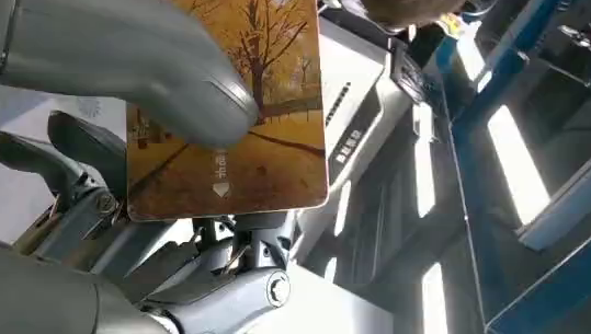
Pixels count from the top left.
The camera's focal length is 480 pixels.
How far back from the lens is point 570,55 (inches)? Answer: Point 570,55 appears at a camera distance of 95.0 inches.
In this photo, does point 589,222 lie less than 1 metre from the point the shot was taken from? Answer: No.
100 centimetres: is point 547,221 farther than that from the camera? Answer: Yes.
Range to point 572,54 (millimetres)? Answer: The range from the camera to point 572,54 is 2405 millimetres.
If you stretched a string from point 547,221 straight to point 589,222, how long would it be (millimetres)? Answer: As the crow flies, point 547,221 to point 589,222 is 196 millimetres.
